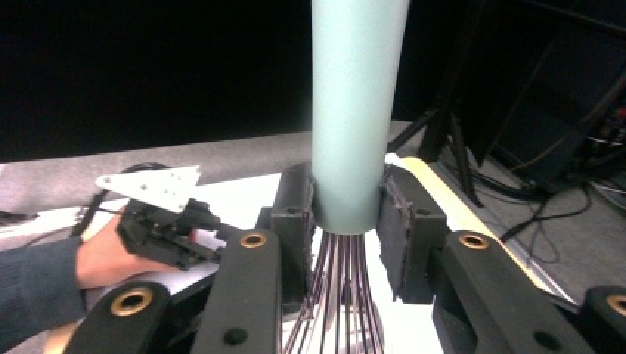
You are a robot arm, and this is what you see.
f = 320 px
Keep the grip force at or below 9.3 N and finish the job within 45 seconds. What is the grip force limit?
The grip force limit is 9.3 N.
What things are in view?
A whisk held in black gripper jaws, a person's hand with a black device, a white tabletop, dark stand legs and some cables.
Compare pixel (109,120) with pixel (290,127): which one is closer to the camera?
pixel (109,120)
Estimate the distance between the camera and the handle near (358,111). Answer in cm. Number only.
9
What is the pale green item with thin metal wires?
A whisk
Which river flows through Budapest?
The Danube flows through Budapest.
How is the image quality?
Slightly soft and grainy, with an overexposed tabletop
